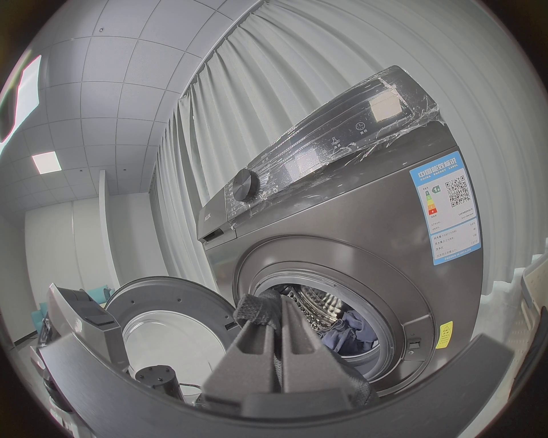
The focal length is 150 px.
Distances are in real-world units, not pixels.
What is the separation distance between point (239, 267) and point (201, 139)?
1.457 m

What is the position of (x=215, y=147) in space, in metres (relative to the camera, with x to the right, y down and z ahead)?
(-0.501, -0.612, 1.147)

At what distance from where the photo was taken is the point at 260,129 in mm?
900

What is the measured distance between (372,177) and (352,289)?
15.2 cm

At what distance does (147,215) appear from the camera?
3.026m

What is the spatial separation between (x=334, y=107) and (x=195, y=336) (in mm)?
539

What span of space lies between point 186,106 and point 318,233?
224.6cm

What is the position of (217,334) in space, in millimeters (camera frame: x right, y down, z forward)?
(-150, 303, 311)

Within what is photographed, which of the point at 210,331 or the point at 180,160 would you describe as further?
the point at 180,160

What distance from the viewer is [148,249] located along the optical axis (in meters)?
2.789

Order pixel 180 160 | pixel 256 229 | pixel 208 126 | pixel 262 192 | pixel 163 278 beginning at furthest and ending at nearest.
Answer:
1. pixel 180 160
2. pixel 208 126
3. pixel 163 278
4. pixel 256 229
5. pixel 262 192

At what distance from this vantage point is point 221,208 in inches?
12.75

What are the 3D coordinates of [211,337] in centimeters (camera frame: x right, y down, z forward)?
(-16.4, 31.0, 30.3)

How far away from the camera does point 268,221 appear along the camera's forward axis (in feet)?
0.808

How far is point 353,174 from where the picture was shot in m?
0.154

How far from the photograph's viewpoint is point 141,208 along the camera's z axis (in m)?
2.985

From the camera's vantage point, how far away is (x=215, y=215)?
1.125 ft

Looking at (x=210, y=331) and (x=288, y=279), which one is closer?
(x=288, y=279)

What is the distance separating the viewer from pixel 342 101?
14.5cm

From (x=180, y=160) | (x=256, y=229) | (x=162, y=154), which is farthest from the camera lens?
(x=162, y=154)

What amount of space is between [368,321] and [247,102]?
1.320m

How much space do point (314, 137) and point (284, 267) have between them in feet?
0.704
